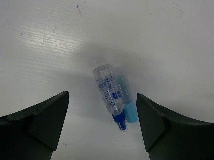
The pale blue marker stick seen at <126, 96> appears at a camera distance of 0.245 m.
The blue cap seen at <119, 117> appears at a camera distance of 0.238 m.
The spot at pixel <206, 40> appears at a camera distance of 0.266 m.
The spot at pixel <92, 87> appears at a camera distance of 0.242 m.
The spot at pixel <122, 70> appears at a camera distance of 0.241 m.
The spot at pixel <169, 77> appears at a camera distance of 0.267 m.
